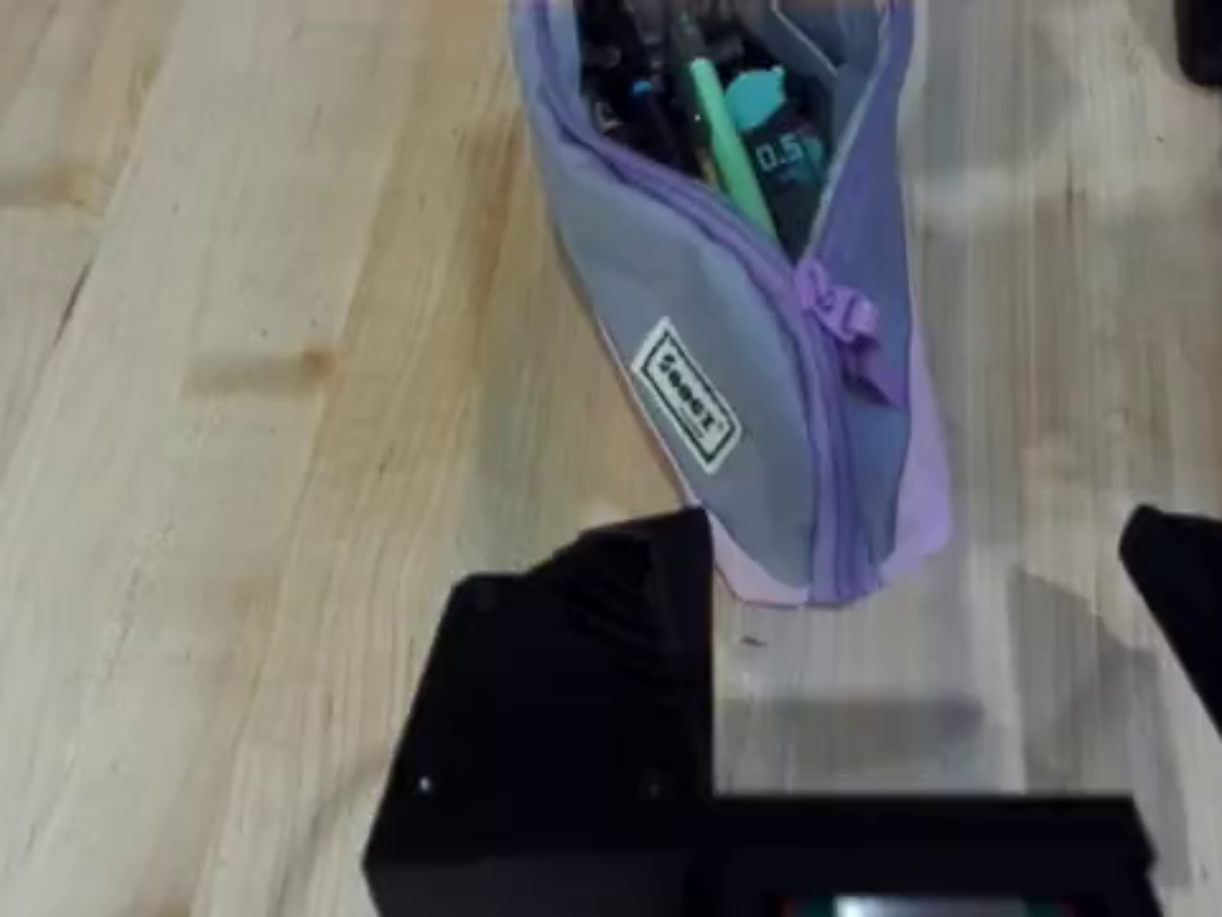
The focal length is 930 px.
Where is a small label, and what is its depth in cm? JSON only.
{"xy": [668, 370], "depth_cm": 24.8}
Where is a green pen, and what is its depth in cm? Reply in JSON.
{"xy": [729, 154], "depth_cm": 28.3}
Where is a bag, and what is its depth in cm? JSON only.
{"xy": [770, 347], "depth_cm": 21.4}
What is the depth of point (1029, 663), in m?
0.277
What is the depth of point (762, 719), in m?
0.268
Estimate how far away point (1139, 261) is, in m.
0.327
